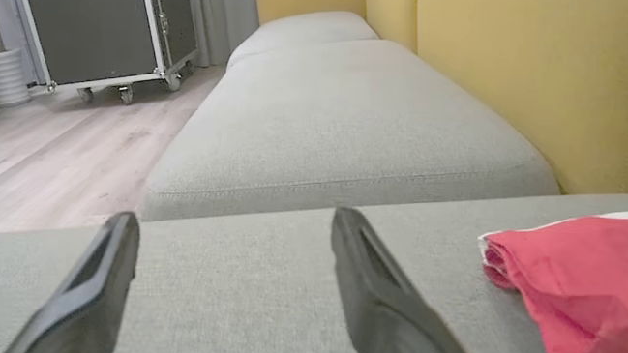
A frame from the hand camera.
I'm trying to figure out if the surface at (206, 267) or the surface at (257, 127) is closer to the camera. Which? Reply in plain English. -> The surface at (206, 267), by the look of it.
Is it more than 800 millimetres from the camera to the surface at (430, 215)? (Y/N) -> N
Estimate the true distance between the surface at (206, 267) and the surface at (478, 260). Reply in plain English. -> My estimate is 196 millimetres.
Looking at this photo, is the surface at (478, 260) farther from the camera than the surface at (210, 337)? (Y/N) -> Y
